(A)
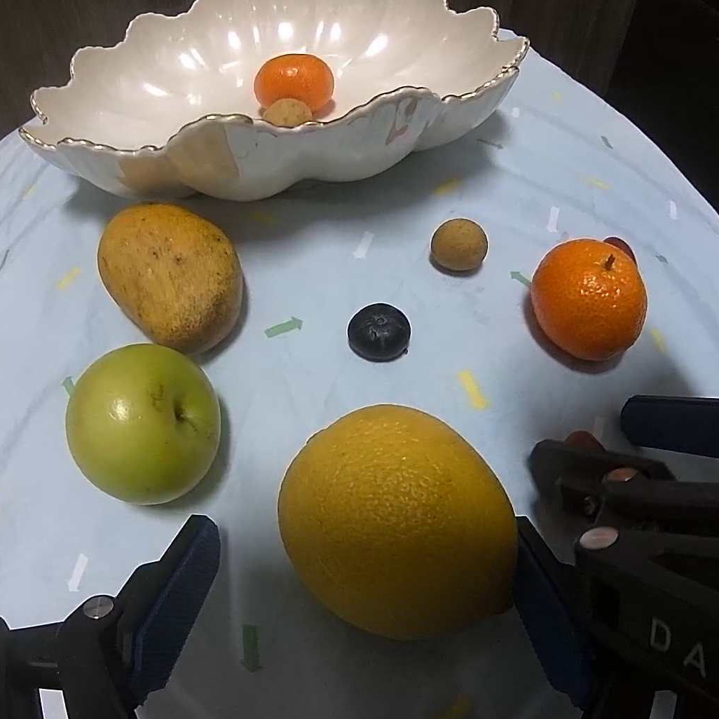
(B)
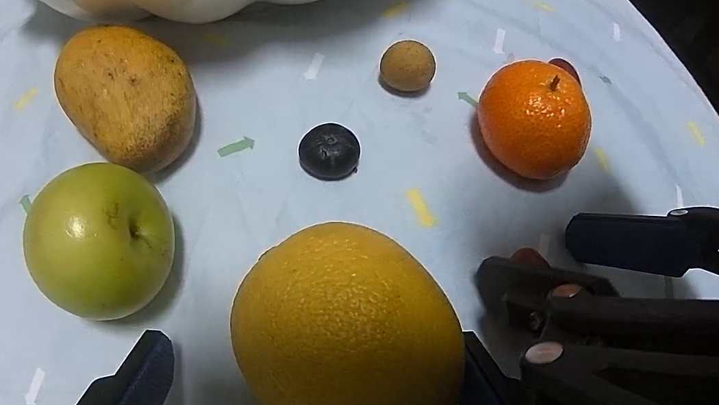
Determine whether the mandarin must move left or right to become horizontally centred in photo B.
left

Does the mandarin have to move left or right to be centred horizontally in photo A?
left

